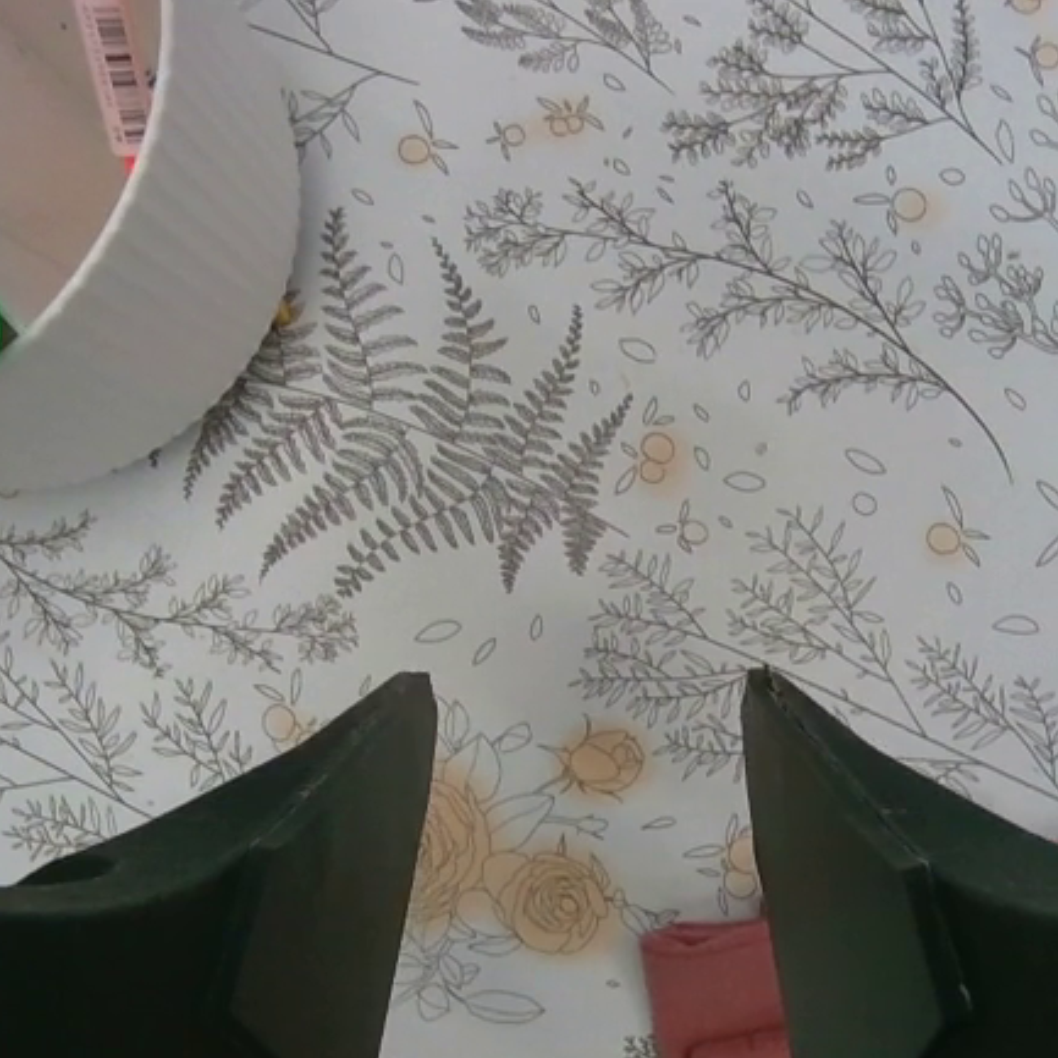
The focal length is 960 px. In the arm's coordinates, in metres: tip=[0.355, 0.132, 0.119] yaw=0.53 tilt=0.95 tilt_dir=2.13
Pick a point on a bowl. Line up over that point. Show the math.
Bowl: at (179, 316)
Going straight down, the gripper lands at: (608, 671)
Error right in the picture ≈ -0.087 m
Error up in the picture ≈ 0.074 m
Picture right, in the arm's axes = (cos(yaw), sin(yaw)) = (cos(0.53), sin(0.53)) = (0.863, 0.506)
Picture up, in the arm's axes = (-sin(yaw), cos(yaw)) = (-0.506, 0.863)
Move = error right × picture right + error up × picture up = -0.087 × (0.863, 0.506) + 0.074 × (-0.506, 0.863) = (-0.113, 0.020) m
New position = tip + move = (0.355, 0.132) + (-0.113, 0.020) = (0.242, 0.152) m
Length of the move = √((-0.113)² + 0.020²) = 0.115 m
Already lined up (within 0.02 m)? 0.115 ≥ 0.02, so no
